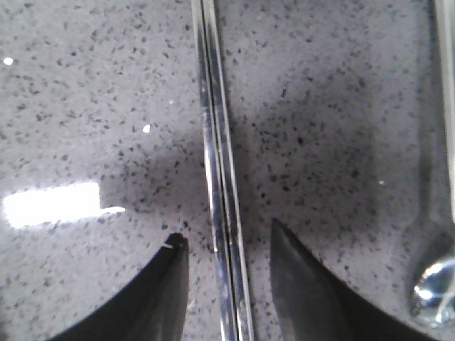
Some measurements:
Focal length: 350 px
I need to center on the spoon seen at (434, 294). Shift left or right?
Right
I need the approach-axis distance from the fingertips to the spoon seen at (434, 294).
~0.030 m
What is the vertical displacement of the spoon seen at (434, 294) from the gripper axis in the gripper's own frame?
0.040 m down
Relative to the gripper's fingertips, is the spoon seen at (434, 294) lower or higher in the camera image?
Lower
